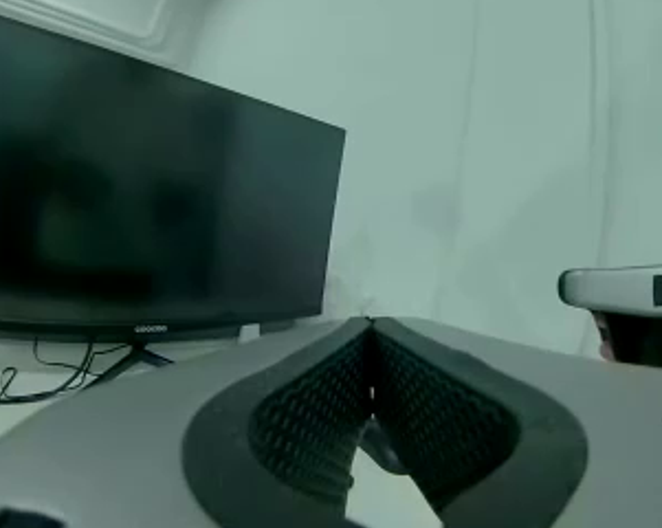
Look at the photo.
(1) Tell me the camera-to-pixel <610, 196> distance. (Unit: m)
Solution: Looks like 0.459 m.
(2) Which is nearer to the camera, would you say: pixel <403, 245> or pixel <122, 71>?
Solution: pixel <122, 71>
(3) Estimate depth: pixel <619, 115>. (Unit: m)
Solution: I'd estimate 0.425 m.
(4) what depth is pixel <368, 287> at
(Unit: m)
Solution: 0.899 m, roughly.
